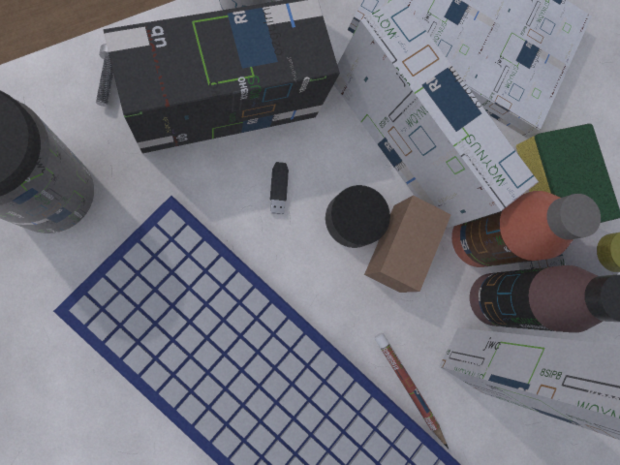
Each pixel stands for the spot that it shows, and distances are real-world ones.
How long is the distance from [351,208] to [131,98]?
0.195 m

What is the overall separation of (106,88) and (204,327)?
0.218m

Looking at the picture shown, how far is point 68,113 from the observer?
388mm

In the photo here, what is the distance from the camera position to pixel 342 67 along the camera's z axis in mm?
409

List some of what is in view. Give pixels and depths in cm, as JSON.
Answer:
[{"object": "keyboard", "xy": [233, 356], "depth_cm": 37.0}, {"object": "block", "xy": [408, 245], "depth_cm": 38.7}, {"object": "jar", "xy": [0, 159], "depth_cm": 24.8}, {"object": "pen", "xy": [410, 387], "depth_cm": 40.4}]

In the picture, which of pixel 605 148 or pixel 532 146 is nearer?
pixel 532 146

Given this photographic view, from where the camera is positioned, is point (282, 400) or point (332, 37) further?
point (332, 37)

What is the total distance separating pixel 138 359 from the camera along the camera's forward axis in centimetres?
35.5

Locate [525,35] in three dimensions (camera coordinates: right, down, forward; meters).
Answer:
(0.208, -0.191, 0.467)

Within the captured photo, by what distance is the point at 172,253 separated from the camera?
0.372m

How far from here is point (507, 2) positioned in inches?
18.45

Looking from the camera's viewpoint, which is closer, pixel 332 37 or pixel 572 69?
pixel 332 37

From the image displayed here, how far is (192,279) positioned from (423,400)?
222 millimetres

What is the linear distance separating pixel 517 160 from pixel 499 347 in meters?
0.140

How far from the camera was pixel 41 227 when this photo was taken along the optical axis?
13.27 inches

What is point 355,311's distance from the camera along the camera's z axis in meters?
0.413

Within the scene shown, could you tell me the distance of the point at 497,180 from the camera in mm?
351

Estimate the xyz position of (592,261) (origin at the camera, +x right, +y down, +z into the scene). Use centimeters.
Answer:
(21.8, 2.2, 37.6)
